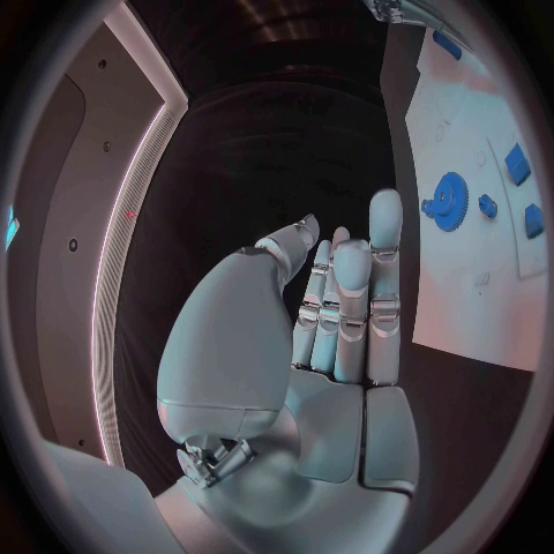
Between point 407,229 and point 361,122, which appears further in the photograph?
point 361,122

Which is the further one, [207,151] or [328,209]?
[207,151]

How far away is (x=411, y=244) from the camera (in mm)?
223

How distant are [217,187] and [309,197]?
0.480 m

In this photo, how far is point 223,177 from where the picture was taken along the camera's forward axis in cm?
74.2

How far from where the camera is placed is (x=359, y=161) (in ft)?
1.925

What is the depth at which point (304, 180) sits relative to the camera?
636mm

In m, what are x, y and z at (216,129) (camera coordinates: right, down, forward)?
(-0.417, -0.786, 0.824)

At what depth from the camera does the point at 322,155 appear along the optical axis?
630mm

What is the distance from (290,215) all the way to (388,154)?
0.543 metres

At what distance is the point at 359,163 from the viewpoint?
586 millimetres

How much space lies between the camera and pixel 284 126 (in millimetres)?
698

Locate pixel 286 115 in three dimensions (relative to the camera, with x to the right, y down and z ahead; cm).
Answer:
(4.1, -72.1, 70.4)

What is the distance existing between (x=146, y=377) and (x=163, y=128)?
1554 mm

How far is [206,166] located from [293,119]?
0.544 meters

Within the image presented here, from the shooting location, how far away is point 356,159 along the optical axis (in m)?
0.591

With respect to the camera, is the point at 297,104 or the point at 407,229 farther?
the point at 297,104

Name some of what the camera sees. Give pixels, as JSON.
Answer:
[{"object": "blue gear", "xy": [446, 200]}]
